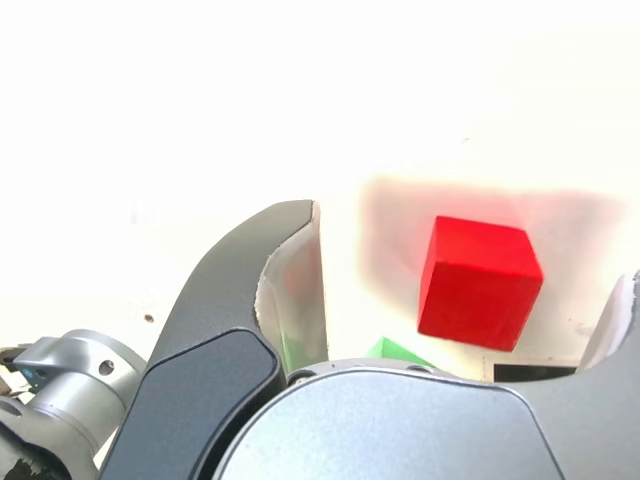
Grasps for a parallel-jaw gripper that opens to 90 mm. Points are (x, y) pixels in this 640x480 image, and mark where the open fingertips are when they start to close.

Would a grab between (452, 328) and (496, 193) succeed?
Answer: Yes

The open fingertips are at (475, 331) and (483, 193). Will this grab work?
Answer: Yes

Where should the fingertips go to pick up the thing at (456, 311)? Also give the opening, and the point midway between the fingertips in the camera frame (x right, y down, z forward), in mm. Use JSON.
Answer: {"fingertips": [[391, 294], [572, 240]], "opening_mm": 84, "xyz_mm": [73, 14, 183]}

